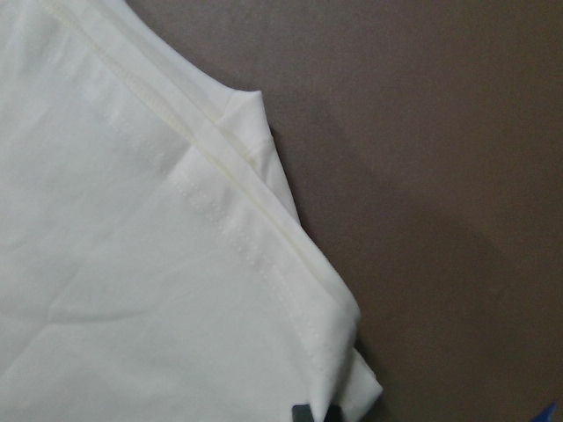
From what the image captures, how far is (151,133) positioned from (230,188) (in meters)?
0.048

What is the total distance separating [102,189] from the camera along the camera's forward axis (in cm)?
20.0

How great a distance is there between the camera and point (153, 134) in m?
0.194

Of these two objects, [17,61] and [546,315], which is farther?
[17,61]

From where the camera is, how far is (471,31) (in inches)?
7.58

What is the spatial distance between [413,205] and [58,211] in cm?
17.4

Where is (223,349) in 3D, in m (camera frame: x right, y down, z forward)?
(-0.027, 0.064, 0.185)

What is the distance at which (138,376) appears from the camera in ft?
0.638

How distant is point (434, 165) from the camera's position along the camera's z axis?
0.191 metres

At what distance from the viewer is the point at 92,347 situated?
0.650ft

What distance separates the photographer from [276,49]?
20.0 centimetres

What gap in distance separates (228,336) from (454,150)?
0.136 metres

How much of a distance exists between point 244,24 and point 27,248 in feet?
0.510

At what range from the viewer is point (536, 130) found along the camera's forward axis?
18.8 centimetres

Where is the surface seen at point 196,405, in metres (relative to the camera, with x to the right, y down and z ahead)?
(-0.040, 0.091, 0.188)

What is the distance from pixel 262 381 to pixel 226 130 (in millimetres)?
115

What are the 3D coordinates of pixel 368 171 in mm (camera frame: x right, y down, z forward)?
(41, -18, 194)

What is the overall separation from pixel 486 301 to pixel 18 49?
0.259 metres

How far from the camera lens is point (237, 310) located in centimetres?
18.5
